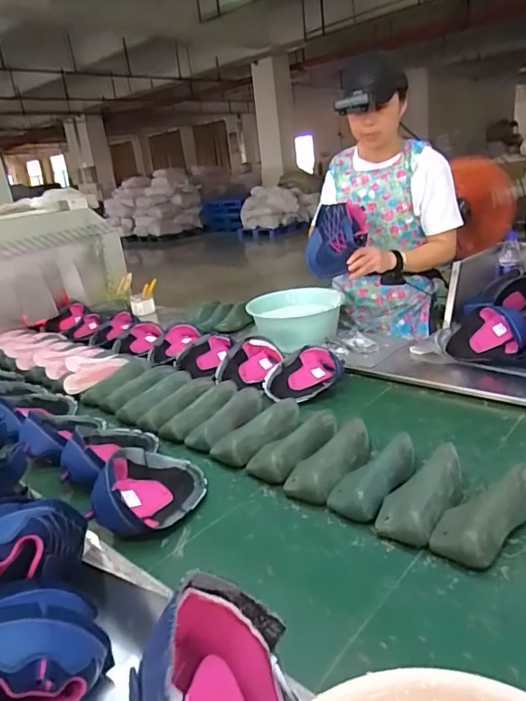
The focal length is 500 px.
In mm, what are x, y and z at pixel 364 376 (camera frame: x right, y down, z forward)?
(274, 69, 1357)

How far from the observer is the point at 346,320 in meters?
1.675

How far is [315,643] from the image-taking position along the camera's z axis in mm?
617

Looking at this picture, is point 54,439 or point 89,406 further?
point 89,406

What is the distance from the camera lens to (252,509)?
88.7 centimetres

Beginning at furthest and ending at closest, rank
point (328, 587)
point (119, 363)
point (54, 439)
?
point (119, 363)
point (54, 439)
point (328, 587)

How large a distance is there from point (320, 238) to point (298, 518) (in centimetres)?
80.9

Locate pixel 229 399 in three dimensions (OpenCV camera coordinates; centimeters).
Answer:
(-7.9, 11.5, 117.3)

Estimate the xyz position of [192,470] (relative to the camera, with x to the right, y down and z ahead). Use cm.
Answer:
(-13.9, 23.5, 99.0)

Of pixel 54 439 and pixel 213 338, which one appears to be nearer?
pixel 54 439

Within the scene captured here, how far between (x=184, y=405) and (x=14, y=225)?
1.391 metres

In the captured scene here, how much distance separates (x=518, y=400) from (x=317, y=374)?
48.1cm

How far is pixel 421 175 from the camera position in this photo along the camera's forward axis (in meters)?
1.488

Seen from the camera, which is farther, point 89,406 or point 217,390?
point 89,406

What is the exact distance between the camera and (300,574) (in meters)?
0.733

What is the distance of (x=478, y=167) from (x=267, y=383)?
187.2 centimetres

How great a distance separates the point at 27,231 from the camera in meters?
2.114

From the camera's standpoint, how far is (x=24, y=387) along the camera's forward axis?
151.2cm

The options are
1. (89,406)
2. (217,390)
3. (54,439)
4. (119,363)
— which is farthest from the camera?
(119,363)

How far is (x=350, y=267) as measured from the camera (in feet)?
4.673

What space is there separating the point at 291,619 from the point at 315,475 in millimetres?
292

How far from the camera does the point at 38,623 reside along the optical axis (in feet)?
1.608

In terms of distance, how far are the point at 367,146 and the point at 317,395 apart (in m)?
0.806
